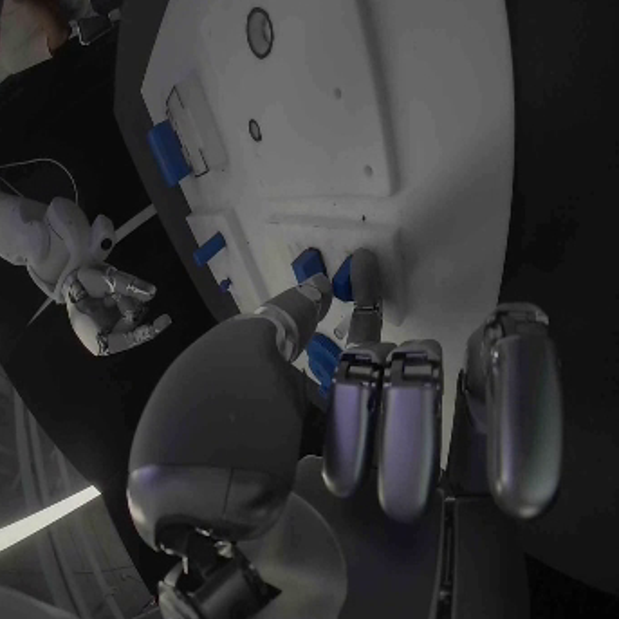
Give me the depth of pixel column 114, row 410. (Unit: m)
About 1.040 metres.
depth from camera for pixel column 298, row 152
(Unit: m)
Depth: 0.120 metres.
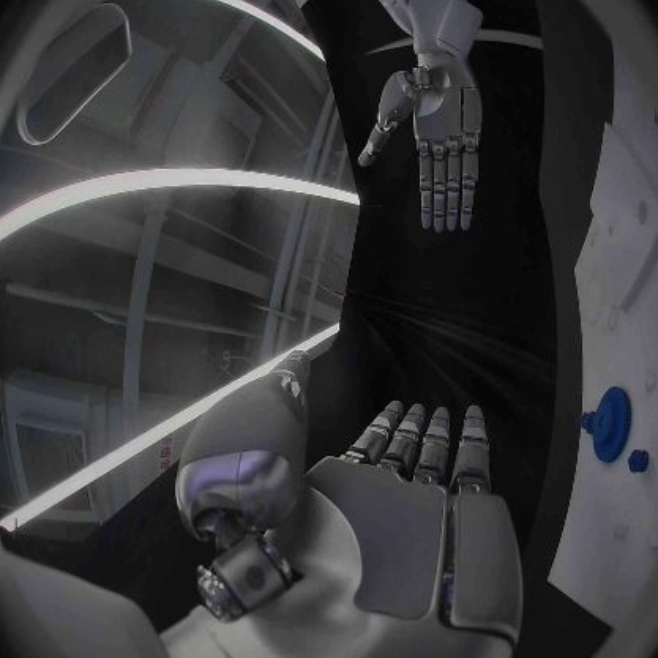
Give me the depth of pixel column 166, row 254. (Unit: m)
About 1.599 metres.
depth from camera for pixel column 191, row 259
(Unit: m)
Depth: 1.790 metres.
